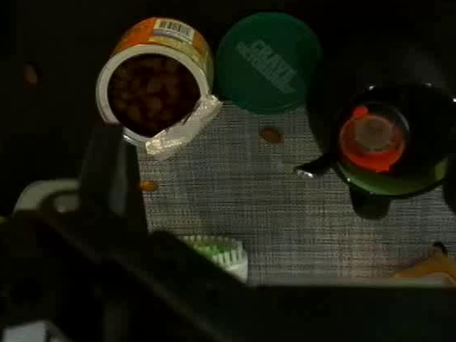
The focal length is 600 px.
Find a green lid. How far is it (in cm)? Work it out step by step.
Location: (269, 61)
Endpoints: (249, 112), (281, 12)
Span in pixels = sqrt((281 - 249)**2 + (112 - 12)**2) = 105 px
True span ~ 9.1 cm
Depth = focal length * true span / span in pixels = 600 * 9.1 / 105 = 52.0 cm
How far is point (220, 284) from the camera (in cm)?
8.7
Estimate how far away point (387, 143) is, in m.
0.374
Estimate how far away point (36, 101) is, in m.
0.540
